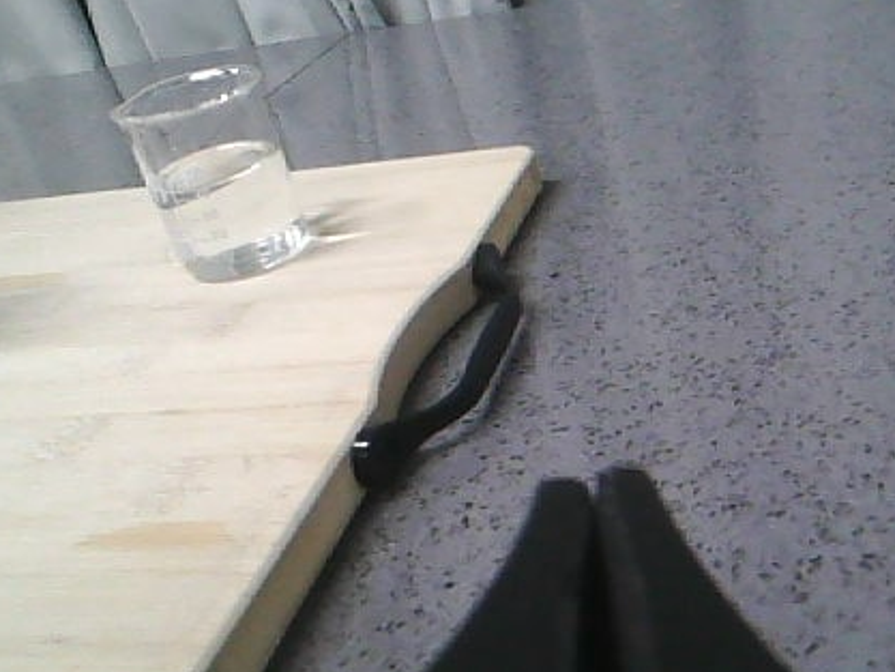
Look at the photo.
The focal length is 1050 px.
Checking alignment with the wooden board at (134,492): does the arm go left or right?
left
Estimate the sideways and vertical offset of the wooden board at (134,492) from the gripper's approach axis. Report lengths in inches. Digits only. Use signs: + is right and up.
-4.3, -2.6
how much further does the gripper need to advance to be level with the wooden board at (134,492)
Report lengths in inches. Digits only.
4.6
